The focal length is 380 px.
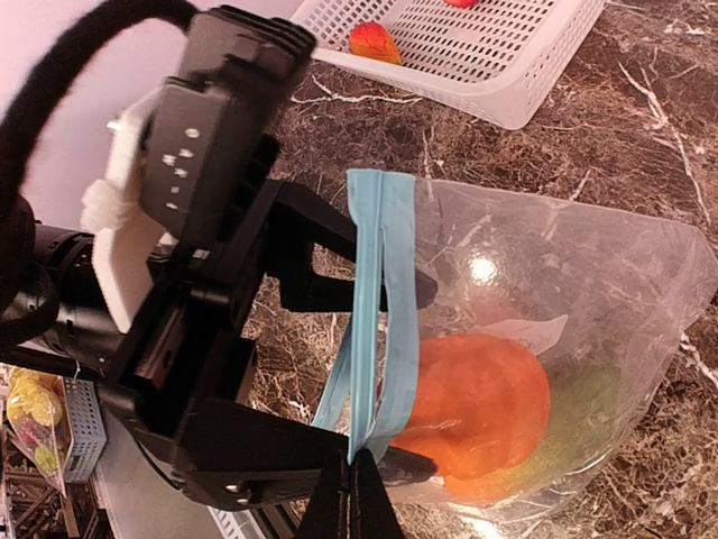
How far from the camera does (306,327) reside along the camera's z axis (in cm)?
39.0

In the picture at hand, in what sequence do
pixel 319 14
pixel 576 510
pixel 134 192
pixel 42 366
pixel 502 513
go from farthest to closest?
pixel 42 366 → pixel 319 14 → pixel 502 513 → pixel 576 510 → pixel 134 192

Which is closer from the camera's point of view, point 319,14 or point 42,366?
point 319,14

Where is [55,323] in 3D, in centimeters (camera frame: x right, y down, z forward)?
(-11.1, 2.0, 11.5)

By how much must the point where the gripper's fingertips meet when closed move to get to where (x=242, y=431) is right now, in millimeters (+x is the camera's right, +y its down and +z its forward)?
(-28, -10, -3)

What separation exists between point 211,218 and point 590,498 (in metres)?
0.279

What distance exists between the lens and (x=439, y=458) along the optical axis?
5.21 inches

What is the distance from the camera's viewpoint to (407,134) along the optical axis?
0.385 meters

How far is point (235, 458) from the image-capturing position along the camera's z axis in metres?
0.086

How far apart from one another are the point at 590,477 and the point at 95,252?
29.4 cm

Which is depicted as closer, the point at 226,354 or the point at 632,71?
the point at 226,354

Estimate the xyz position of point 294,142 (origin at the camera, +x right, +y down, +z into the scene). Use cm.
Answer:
(-7.4, -17.5, 50.3)

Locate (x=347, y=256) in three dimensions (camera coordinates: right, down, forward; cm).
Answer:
(-0.1, -0.6, 15.9)

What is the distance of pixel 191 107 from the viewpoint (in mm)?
62

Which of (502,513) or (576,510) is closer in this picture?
(576,510)

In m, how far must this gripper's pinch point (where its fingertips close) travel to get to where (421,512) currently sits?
0.227

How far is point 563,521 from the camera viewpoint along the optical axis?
7.80 inches

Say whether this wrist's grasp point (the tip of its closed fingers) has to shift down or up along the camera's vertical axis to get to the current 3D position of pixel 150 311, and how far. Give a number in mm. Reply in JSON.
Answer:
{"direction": "up", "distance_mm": 39}

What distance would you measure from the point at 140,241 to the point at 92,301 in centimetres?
4.0

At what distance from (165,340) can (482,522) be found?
26.0 cm

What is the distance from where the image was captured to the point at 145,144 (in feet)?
0.232

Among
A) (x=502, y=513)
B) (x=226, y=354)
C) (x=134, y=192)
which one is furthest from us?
(x=502, y=513)

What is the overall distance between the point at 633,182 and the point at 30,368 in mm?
933

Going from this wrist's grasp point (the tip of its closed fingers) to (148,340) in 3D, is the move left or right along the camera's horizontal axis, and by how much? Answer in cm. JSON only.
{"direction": "left", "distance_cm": 6.0}

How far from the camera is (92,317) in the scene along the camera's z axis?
11.4 cm

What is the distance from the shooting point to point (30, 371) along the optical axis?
0.609m

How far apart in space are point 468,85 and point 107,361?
251mm
